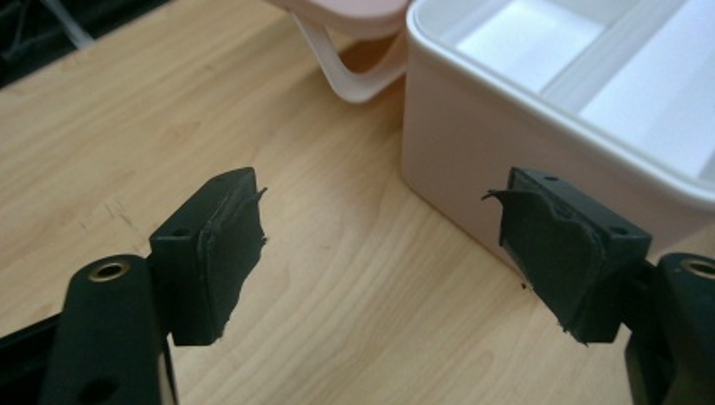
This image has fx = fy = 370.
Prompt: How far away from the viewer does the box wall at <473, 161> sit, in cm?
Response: 19.4 cm

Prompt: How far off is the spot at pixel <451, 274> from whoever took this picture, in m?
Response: 0.244 m

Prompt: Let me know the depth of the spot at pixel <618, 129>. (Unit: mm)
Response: 165 mm

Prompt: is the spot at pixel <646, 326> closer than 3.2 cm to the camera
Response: Nope

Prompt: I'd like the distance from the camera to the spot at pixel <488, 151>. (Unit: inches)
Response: 7.0 in

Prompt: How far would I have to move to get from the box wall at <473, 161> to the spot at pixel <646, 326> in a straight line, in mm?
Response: 134 mm

